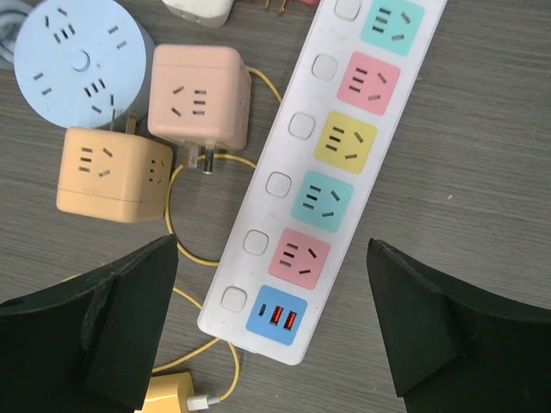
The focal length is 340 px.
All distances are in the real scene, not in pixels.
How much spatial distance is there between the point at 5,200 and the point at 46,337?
0.288 m

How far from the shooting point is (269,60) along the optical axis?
10.20 inches

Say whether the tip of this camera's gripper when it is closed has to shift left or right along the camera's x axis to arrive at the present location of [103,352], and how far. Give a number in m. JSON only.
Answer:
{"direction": "left", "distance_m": 0.042}

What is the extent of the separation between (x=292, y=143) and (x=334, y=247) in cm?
7.5

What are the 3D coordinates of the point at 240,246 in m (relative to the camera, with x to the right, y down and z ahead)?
(-0.024, 0.027, 0.228)

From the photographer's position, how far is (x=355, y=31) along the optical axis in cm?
22.0

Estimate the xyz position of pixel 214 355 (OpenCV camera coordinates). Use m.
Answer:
(-0.050, 0.120, 0.268)

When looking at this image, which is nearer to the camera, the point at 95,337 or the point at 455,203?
the point at 95,337

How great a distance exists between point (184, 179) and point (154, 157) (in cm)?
3.9

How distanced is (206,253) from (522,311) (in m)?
0.225

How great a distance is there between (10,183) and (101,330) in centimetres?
27.2

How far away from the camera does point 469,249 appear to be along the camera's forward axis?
0.248m

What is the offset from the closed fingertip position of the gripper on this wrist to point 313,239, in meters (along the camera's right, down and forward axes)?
(0.027, 0.004, 0.077)

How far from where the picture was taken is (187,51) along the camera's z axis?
0.683 feet

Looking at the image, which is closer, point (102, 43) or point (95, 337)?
point (95, 337)

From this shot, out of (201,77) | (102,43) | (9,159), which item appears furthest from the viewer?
(9,159)

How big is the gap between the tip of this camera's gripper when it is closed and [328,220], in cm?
8.5

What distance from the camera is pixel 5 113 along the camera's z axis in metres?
0.282

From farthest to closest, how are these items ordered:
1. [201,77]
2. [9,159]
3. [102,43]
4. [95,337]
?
[9,159], [102,43], [201,77], [95,337]

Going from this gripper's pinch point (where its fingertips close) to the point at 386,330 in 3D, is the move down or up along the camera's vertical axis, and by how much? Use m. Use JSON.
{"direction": "down", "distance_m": 0.027}

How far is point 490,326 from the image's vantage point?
0.063 meters

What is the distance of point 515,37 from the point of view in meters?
0.241

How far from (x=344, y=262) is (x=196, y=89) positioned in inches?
6.34

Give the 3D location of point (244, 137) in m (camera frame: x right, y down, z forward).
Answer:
(-0.024, -0.050, 0.246)

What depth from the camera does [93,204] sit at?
8.48 inches

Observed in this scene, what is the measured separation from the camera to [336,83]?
0.222 m

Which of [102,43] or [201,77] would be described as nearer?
[201,77]
